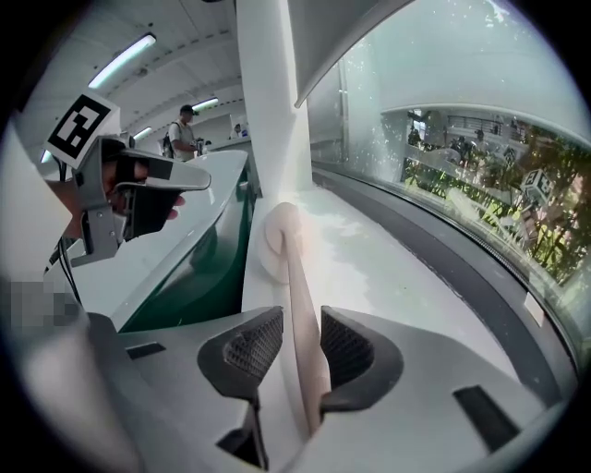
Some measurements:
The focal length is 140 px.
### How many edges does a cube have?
A cube has 12 edges.

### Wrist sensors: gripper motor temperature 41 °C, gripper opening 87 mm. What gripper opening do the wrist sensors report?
The reported gripper opening is 87 mm.

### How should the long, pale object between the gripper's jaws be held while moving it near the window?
Firmly, without hitting the glass.

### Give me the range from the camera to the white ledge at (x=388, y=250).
0.222 m

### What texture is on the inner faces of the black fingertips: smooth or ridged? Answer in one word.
Ridged

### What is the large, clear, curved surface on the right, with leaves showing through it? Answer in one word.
Window

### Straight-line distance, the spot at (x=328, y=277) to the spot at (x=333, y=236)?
0.108 m

